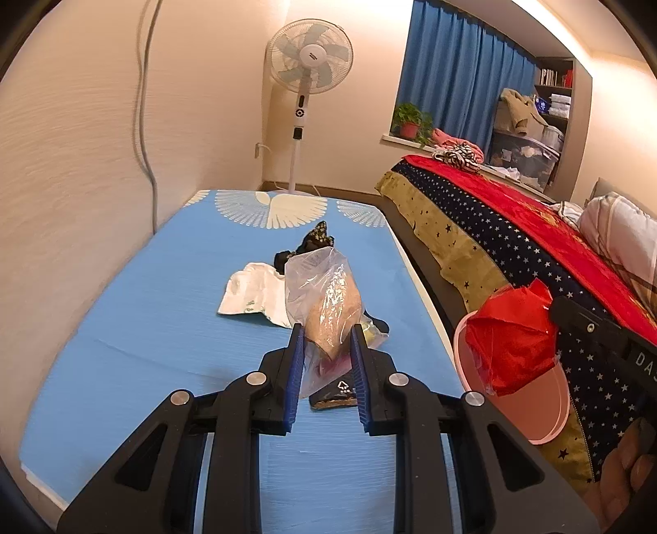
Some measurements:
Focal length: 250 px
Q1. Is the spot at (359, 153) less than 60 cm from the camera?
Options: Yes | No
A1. No

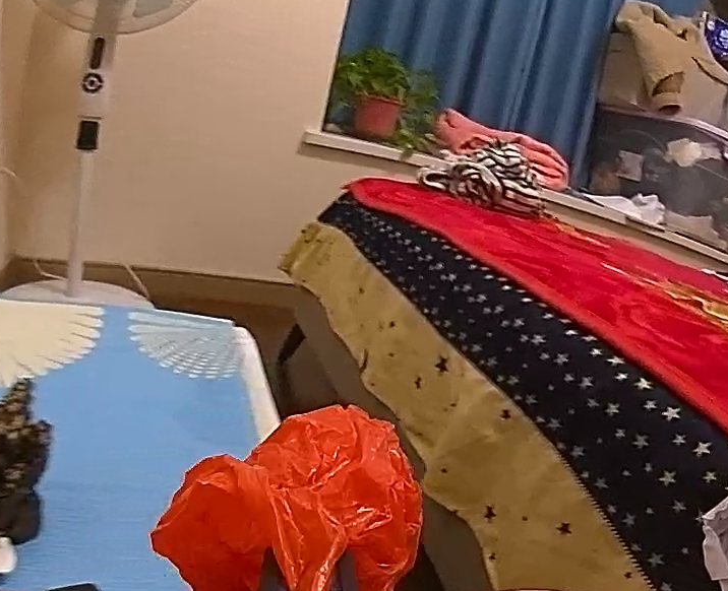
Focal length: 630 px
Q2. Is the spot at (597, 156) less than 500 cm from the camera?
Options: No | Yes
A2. Yes

